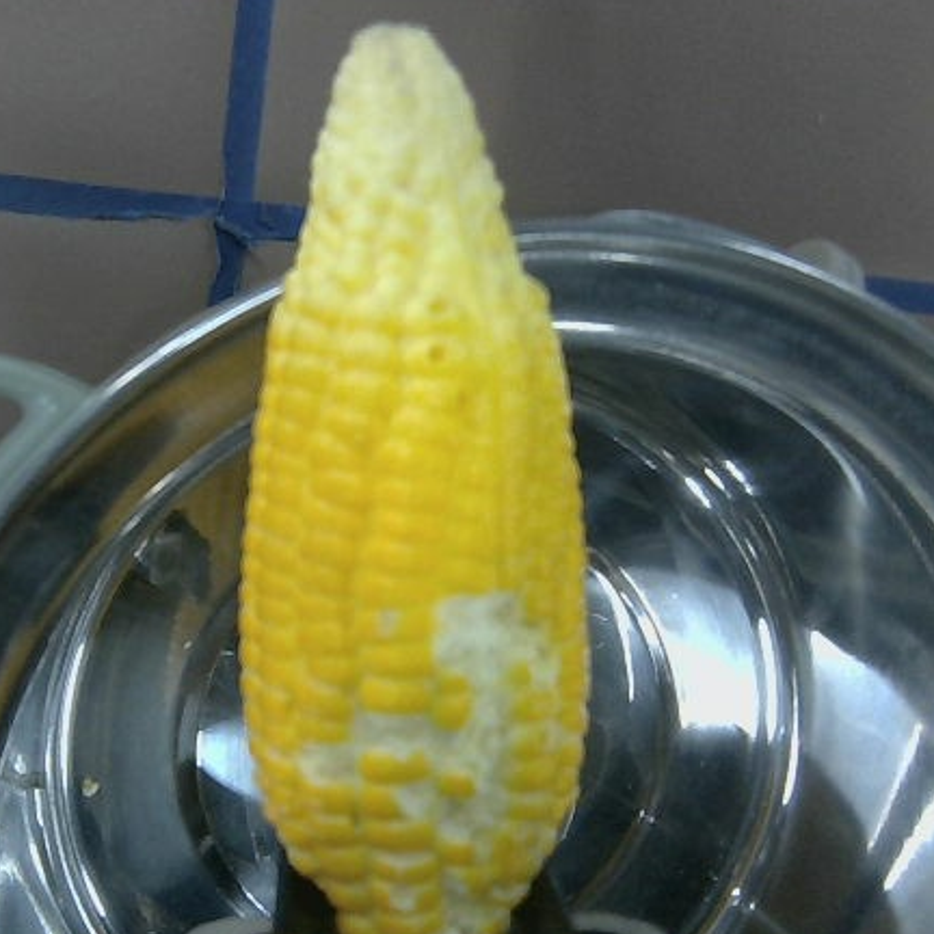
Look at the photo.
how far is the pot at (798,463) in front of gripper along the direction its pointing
Roughly 4.2 centimetres.

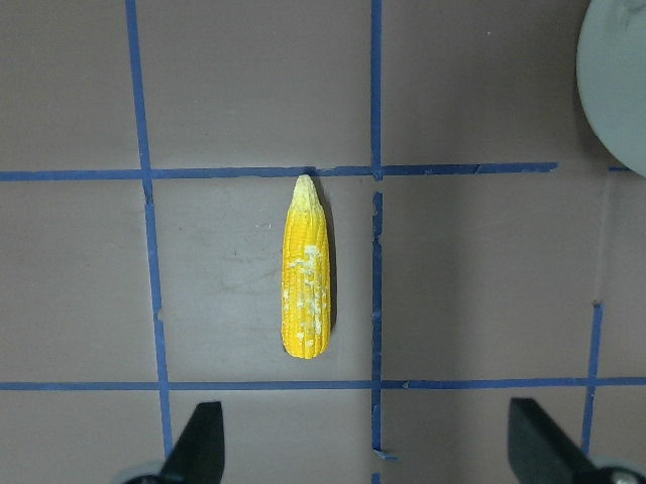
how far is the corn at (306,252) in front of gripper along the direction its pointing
Roughly 29.7 centimetres.

